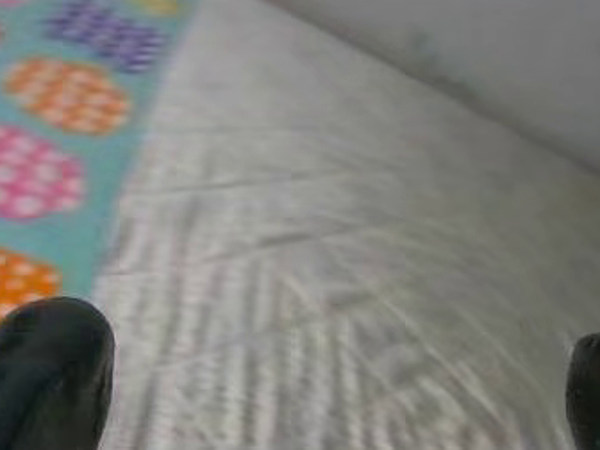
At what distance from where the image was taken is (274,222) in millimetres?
744

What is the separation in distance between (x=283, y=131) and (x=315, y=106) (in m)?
0.124

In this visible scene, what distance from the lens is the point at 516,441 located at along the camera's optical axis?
64.7cm

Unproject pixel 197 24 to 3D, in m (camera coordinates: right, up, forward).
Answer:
(-0.141, 0.274, 1.036)

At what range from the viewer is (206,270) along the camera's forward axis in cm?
63.2

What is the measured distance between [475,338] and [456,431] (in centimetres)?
15.5

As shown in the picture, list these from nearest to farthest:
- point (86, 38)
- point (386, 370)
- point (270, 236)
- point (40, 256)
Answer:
point (40, 256) < point (386, 370) < point (270, 236) < point (86, 38)

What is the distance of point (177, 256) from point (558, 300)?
1.715 ft

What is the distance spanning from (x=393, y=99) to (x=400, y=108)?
0.025m

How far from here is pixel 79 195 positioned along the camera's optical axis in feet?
2.057

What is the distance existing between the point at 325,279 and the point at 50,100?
1.041 ft

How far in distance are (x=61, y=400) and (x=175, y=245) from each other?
56.8 centimetres

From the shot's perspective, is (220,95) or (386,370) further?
(220,95)

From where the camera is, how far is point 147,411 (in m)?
0.483

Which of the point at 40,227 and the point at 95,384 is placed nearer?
the point at 95,384

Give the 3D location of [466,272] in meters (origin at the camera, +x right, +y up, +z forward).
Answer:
(0.197, -0.057, 0.858)

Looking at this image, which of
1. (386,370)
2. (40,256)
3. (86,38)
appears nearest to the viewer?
(40,256)

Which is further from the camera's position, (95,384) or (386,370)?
(386,370)

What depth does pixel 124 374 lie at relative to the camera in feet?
1.641

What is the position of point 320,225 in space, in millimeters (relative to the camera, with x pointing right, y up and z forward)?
(22, -2, 780)

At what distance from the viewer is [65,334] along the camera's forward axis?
87mm

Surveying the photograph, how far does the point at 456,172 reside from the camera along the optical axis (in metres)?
1.084

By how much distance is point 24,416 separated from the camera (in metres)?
0.069
